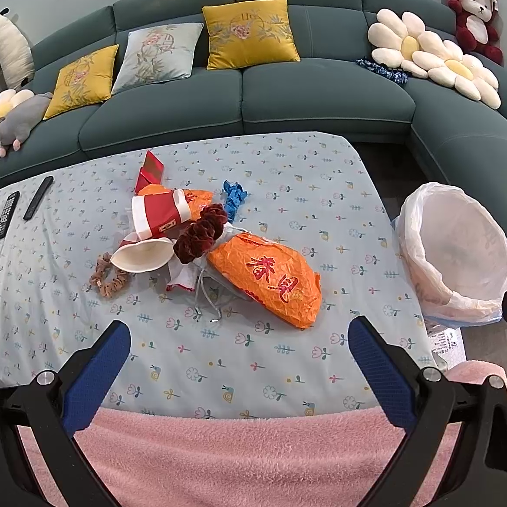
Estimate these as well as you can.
Would nudging the camera leftward bring the red packet located at (149, 170) closer to the middle of the view?
Yes
For a vector drawn from the red packet located at (149, 170) to the blue wrapper located at (233, 194) in image coordinates, does its horizontal component point right or left?
Right
To pass between the crushed white paper cup located at (140, 255) and the blue wrapper located at (233, 194) without going around either, which side of the crushed white paper cup located at (140, 255) should the fingers skim past, left or right?
Right
Imagine arms parked at each side of the frame. Which arm, left or right, would need to stretch less to reach the crushed white paper cup located at (140, 255)?
Left
Which vertical edge of the picture, right or left, is furthest from the tan scrunchie located at (107, 276)?
Right
